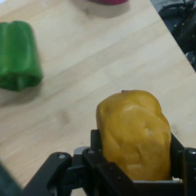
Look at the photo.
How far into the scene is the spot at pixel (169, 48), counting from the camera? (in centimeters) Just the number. 37.5
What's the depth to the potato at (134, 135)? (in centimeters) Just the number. 14.8
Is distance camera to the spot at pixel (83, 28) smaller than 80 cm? Yes.
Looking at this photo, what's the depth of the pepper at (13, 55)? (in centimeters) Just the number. 30.0
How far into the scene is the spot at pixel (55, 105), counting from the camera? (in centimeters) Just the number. 34.9
